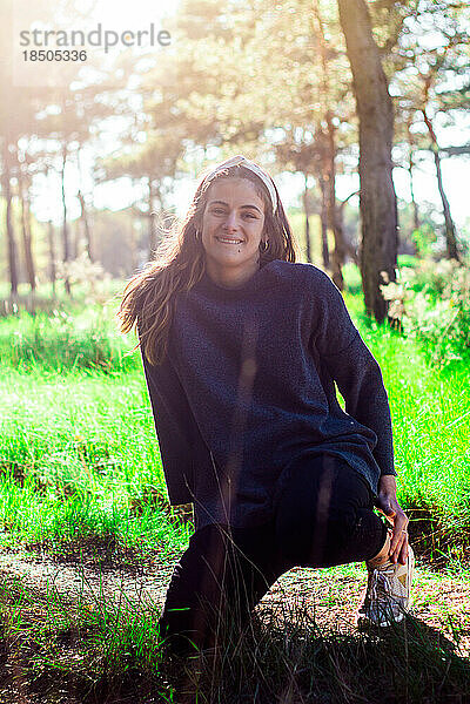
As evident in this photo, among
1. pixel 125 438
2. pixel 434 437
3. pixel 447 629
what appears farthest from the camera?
pixel 125 438

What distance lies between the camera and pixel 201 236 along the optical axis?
8.74 ft

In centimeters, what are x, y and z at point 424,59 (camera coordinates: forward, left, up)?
(1459, -364, 563)

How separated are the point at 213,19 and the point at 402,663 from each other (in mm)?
14820

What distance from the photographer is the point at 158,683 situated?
2180mm

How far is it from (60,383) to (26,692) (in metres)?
3.75

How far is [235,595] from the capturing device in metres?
2.28

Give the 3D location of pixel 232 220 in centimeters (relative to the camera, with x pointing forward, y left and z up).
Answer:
(254, 1, 44)

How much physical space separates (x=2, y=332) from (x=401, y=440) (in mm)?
5597

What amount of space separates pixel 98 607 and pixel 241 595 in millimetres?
519

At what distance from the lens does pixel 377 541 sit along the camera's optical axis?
2.24 meters

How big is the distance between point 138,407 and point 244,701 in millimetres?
2758

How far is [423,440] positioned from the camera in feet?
12.1

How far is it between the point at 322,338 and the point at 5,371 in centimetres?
458

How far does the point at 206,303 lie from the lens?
8.34ft

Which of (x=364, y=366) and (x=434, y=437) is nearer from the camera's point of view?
(x=364, y=366)

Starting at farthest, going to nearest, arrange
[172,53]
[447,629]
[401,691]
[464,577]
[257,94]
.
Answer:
[172,53]
[257,94]
[464,577]
[447,629]
[401,691]

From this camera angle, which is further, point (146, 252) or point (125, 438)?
point (146, 252)

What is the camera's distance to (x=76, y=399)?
506 cm

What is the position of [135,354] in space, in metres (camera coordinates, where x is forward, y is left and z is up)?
(6.63, 0.87, -0.03)

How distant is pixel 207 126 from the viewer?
19.2 metres

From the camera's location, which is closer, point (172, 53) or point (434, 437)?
point (434, 437)

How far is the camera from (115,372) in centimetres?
596
